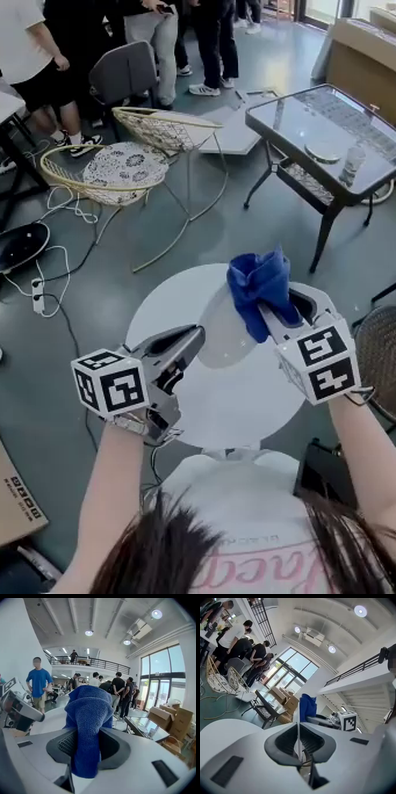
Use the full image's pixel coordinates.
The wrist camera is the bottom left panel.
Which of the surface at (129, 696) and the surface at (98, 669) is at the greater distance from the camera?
the surface at (98, 669)
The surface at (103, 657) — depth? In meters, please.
4.87 metres
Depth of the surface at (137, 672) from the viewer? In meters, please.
4.45 metres
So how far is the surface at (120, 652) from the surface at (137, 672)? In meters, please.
2.58 metres
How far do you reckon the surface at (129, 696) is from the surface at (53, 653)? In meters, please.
9.21 metres
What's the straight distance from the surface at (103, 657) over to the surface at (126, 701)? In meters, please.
4.66 metres
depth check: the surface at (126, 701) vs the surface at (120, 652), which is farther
the surface at (120, 652)
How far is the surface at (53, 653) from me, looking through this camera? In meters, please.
5.07 metres
